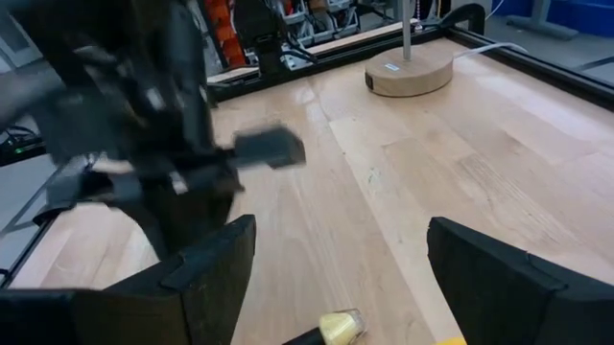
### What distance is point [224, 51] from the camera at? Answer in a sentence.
The range from the camera to point [224, 51] is 2.54 m.

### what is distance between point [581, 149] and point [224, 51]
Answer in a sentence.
distance from point [581, 149] to point [224, 51] is roughly 2.62 m

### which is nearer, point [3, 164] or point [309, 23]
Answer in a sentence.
The nearer to the camera, of point [3, 164] and point [309, 23], is point [3, 164].

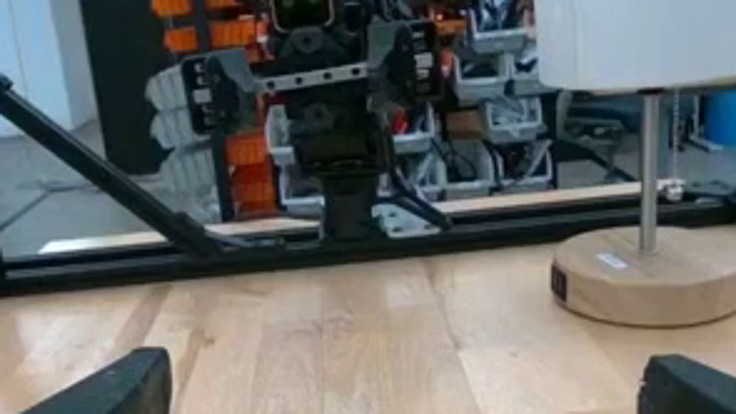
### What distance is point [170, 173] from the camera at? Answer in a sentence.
The range from the camera to point [170, 173] is 3.11 m.

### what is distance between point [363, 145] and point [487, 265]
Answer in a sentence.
distance from point [363, 145] to point [487, 265] is roughly 0.16 m

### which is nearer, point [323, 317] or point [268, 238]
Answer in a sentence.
The nearer to the camera, of point [323, 317] and point [268, 238], is point [323, 317].

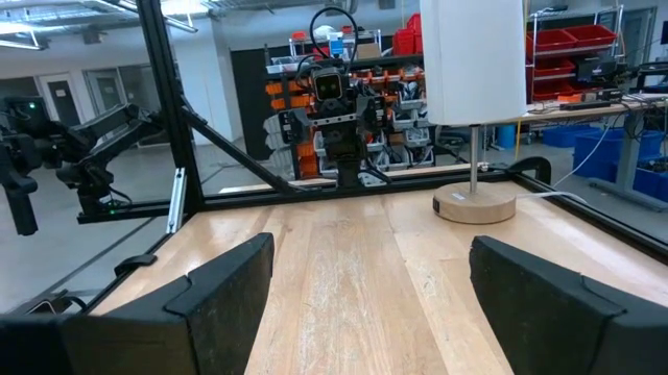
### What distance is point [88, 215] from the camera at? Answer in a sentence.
The range from the camera to point [88, 215] is 0.76 m.

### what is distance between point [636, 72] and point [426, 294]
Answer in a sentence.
distance from point [636, 72] to point [426, 294] is roughly 4.19 m

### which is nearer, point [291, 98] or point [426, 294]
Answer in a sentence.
The nearer to the camera, of point [291, 98] and point [426, 294], is point [426, 294].

